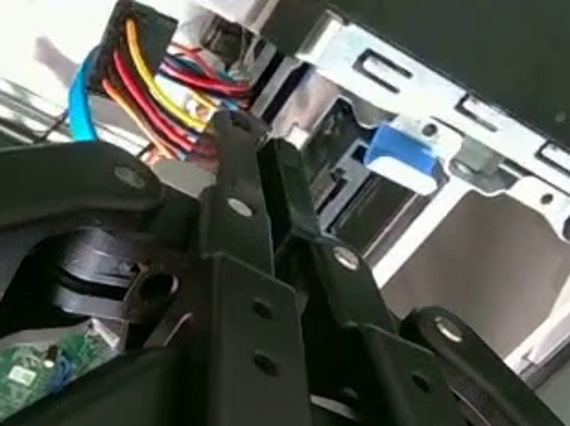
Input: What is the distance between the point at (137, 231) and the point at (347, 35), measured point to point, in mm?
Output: 62 mm
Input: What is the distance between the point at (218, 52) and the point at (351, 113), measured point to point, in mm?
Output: 105 mm
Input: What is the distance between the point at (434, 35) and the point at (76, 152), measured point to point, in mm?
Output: 73 mm
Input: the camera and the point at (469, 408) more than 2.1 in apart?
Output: yes
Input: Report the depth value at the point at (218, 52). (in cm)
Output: 27.1 cm
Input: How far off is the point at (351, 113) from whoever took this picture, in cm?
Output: 18.0 cm
